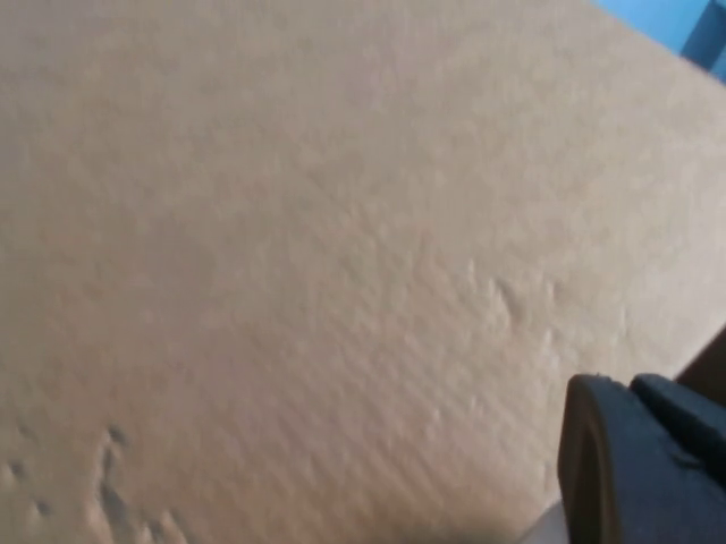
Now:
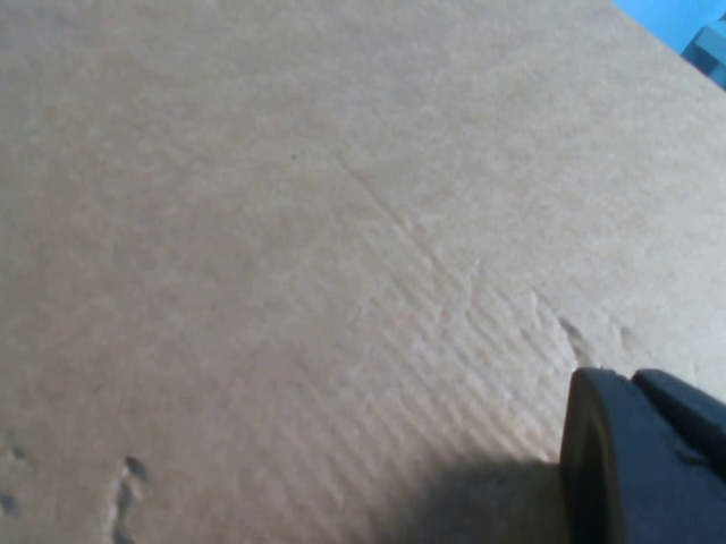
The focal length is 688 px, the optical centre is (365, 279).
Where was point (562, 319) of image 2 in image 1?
[497, 280]
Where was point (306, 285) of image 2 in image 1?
[260, 274]
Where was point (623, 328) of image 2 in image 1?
[556, 283]
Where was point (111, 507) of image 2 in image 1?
[98, 467]
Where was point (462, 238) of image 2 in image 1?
[404, 219]
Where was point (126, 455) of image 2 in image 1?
[108, 426]
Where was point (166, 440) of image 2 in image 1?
[139, 411]
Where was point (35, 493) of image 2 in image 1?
[34, 459]
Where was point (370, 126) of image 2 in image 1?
[320, 129]
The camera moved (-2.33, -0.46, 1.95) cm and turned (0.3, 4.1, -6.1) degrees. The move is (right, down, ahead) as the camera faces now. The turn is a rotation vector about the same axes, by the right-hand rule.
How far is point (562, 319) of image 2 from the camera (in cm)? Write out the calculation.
Match in image 1: (497, 280)
Lens distortion: small
Corrected for the turn = (497, 280) rotated by (-0.3, -4.1, 6.1) degrees = (446, 295)
Shift in x = 446 - 562 = -116 px
Pixels from centre = 446 - 365 = 81 px
Depth = (focal length · move right - pixels from centre · move ahead) / shift = (688 · (-2.33) - 81 · 1.95) / (-116) = (-1603.04 - 157.95) / (-116) = -1760.99 / (-116) = 15.2 cm
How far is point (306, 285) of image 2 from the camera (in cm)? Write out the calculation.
Match in image 1: (260, 274)
Lens distortion: small
Corrected for the turn = (260, 274) rotated by (-0.3, -4.1, 6.1) degrees = (210, 264)
Shift in x = 210 - 306 = -96 px
Pixels from centre = 210 - 365 = -155 px
Depth = (focal length · move right - pixels from centre · move ahead) / shift = (688 · (-2.33) - (-155) · 1.95) / (-96) = (-1603.04 - (-302.25)) / (-96) = -1300.79 / (-96) = 13.5 cm
